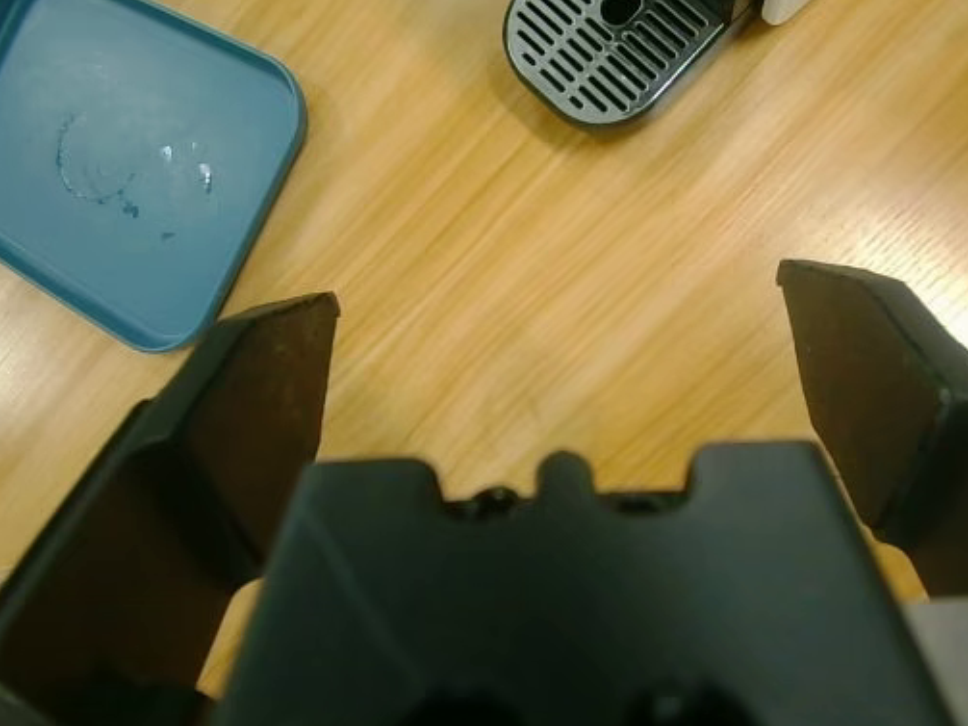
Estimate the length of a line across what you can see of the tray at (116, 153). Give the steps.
True span: about 17.1 cm
Opposite edges: (42, 289), (174, 14)
Apparent span = sqrt((174 - 42)^2 + (289 - 14)^2) = 305 px
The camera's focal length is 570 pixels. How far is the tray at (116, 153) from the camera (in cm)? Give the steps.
Depth = focal length * true span / apparent span = 570 * 17.1 / 305 = 32.0 cm
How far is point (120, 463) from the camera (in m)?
0.067
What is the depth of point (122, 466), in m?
0.067
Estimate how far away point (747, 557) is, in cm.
4.8
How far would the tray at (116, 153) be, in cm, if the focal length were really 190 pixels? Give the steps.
Depth = focal length * true span / apparent span = 190 * 17.1 / 305 = 10.7 cm
